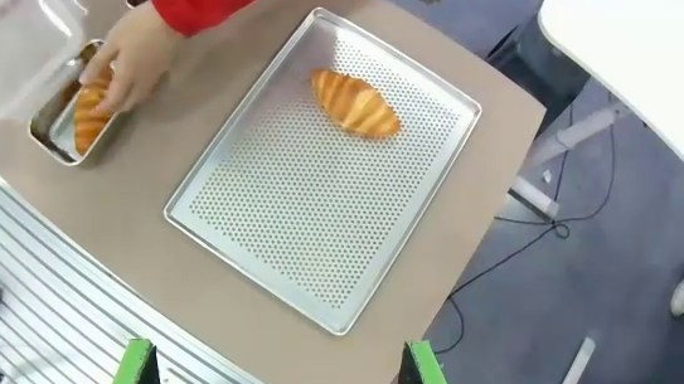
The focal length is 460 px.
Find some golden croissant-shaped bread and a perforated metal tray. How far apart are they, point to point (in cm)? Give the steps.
Golden croissant-shaped bread: pixel (352, 103), depth ≈ 60.9 cm
Perforated metal tray: pixel (310, 205), depth ≈ 63.7 cm
Offset across the image ≈ 15.1 cm
Depth offset = 63.7 - 60.9 = 2.8 cm
Straight-line distance = √(offset across the image² + depth offset²) = √(15.1² + 2.8²) = 15.4 cm
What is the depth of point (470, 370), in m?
1.469
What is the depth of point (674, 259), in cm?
149.1
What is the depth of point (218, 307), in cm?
62.2
